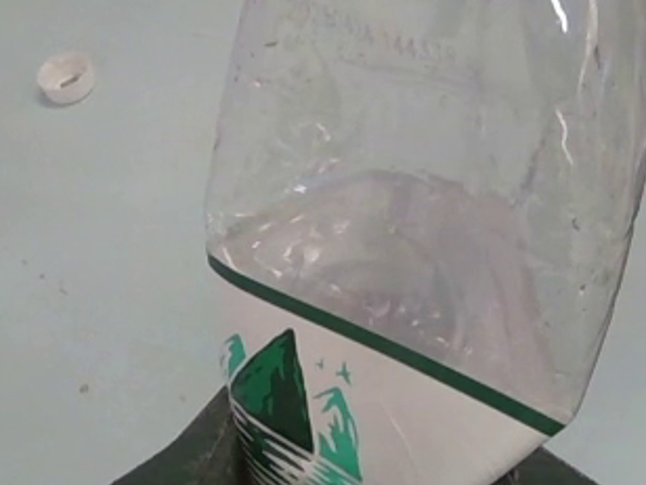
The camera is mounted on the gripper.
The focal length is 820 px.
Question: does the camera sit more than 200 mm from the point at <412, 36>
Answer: no

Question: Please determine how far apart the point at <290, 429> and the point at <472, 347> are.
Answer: 27 mm

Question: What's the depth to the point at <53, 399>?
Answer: 364 mm

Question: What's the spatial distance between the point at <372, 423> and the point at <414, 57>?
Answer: 45 mm

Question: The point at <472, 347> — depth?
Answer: 96 mm

